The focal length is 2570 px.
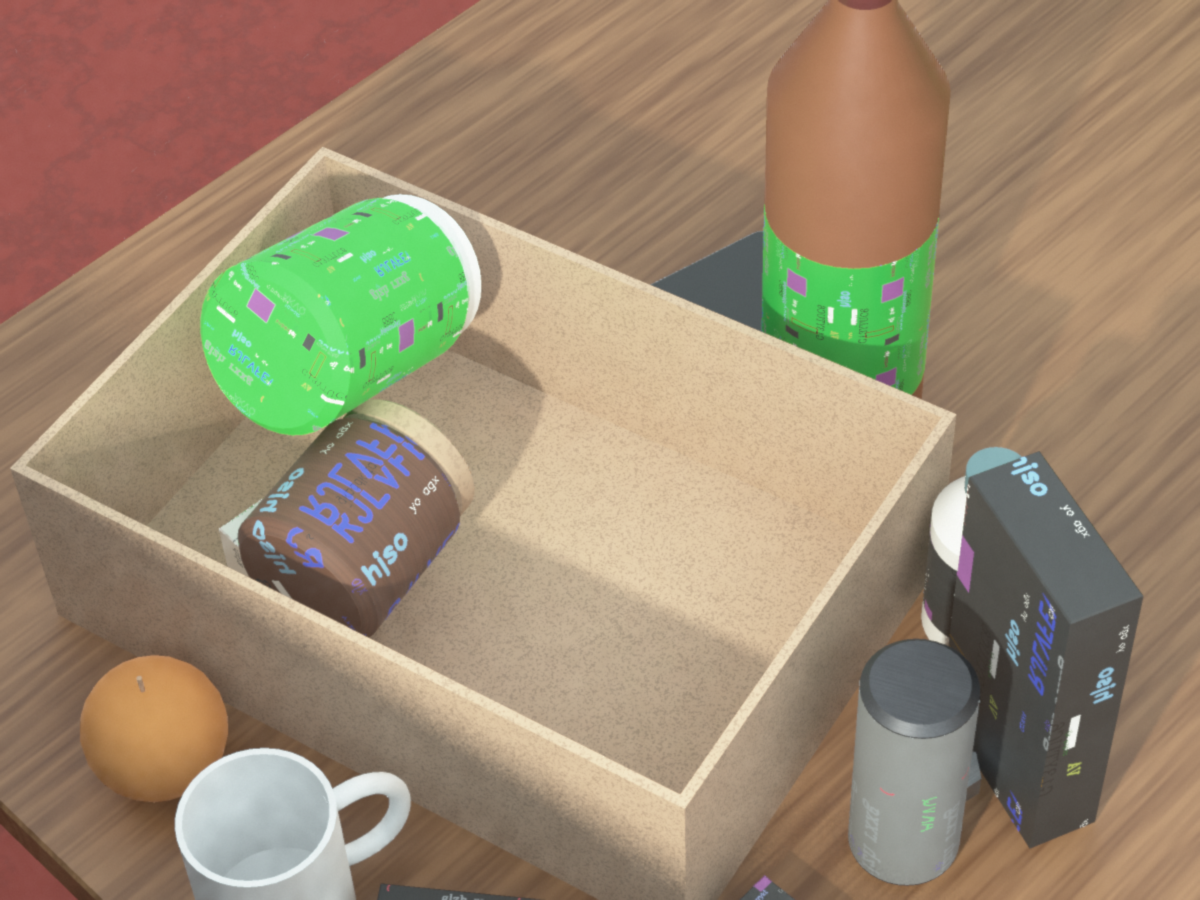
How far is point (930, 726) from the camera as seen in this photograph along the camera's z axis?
44.03 inches

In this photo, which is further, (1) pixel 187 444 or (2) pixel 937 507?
(1) pixel 187 444

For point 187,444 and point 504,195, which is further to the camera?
point 504,195

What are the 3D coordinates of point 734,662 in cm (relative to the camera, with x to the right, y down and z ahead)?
(6.8, 10.8, 130.2)

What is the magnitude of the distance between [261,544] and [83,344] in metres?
0.274

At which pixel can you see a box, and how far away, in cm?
(1041, 644), 112.8 cm

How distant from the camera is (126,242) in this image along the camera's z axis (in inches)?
59.60

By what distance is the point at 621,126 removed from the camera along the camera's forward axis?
1.564 meters

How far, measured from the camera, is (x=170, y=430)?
135.5 cm

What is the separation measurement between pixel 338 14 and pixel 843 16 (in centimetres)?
161.3

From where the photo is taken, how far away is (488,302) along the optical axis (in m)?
1.393

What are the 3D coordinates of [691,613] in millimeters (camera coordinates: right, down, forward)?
(47, 84, 1323)

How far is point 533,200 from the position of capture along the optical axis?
152.5 cm

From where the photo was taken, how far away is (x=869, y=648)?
128.3cm

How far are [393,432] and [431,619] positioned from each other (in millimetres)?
116

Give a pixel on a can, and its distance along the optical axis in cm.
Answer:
(912, 760), 113.3 cm

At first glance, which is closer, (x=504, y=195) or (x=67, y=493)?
(x=67, y=493)

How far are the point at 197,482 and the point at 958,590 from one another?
1.414 ft

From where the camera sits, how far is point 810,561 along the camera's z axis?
1.342 meters
